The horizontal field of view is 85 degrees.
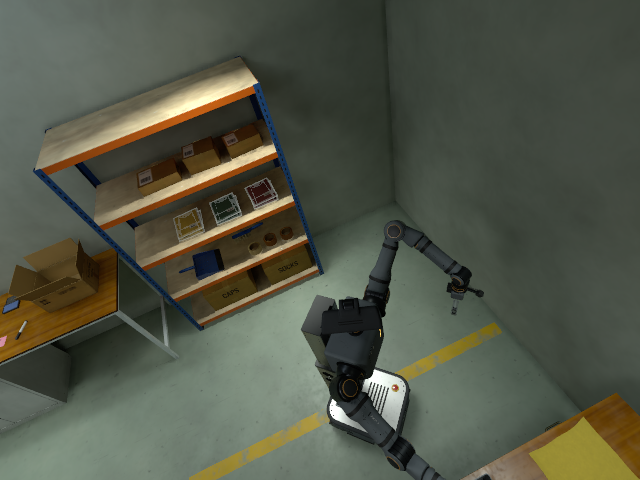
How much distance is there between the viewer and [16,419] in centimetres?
277.2

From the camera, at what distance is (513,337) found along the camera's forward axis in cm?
250.6

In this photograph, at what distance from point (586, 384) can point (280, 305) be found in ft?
7.097

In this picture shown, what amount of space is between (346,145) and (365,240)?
927 millimetres

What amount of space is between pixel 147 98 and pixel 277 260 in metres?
1.496

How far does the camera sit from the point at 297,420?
2444 mm

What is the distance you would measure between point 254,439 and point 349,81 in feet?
8.559

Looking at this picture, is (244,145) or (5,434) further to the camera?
(5,434)

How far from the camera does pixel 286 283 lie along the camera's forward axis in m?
3.082

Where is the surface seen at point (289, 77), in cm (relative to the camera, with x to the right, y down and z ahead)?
(-20.4, -108.7, 234.6)

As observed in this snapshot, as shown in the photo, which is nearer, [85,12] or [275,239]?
[85,12]

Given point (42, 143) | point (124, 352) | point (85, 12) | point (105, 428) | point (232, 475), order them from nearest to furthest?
point (85, 12), point (42, 143), point (232, 475), point (105, 428), point (124, 352)

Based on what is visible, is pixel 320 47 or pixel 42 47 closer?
pixel 42 47

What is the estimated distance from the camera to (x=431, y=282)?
291.5 centimetres

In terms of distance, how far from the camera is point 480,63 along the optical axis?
5.620ft

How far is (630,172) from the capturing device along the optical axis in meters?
1.261

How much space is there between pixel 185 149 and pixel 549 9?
190.6cm

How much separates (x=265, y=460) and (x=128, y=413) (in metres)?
1.198

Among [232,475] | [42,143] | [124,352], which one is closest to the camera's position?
[42,143]

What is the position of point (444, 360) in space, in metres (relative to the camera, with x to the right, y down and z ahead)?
(0.888, 0.859, 2.500)

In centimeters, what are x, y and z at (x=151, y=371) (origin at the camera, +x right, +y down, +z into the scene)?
(-140.0, 109.2, 291.3)

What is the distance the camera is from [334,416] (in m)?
2.181

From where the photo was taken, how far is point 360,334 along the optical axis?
54.88 inches
